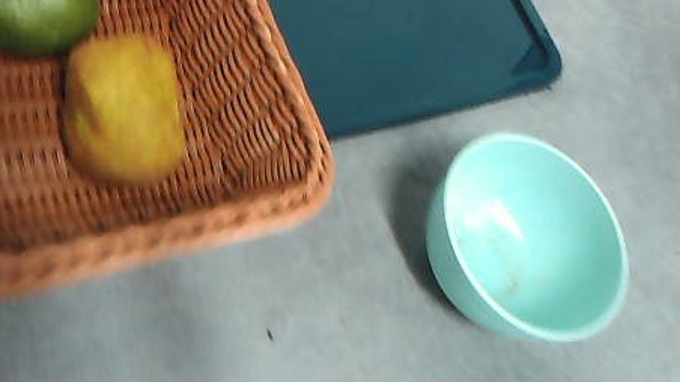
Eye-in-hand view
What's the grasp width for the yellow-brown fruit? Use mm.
54 mm
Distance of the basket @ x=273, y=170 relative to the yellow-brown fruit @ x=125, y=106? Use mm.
79 mm
